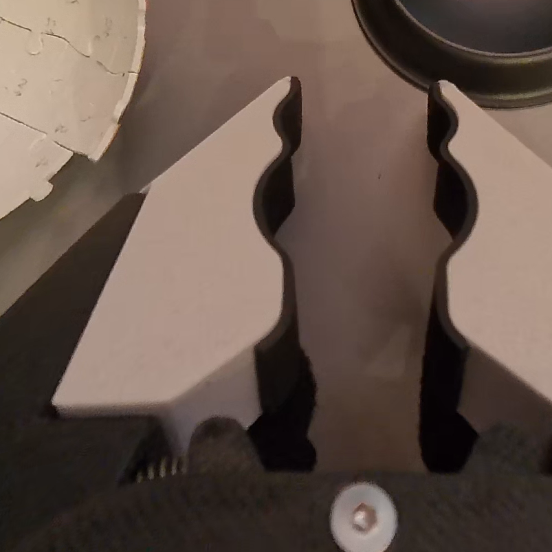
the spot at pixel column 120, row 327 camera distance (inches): 3.1
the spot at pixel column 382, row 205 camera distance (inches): 5.9
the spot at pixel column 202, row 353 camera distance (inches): 2.9
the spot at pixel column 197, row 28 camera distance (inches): 6.6
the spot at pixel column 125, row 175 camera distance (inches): 6.6
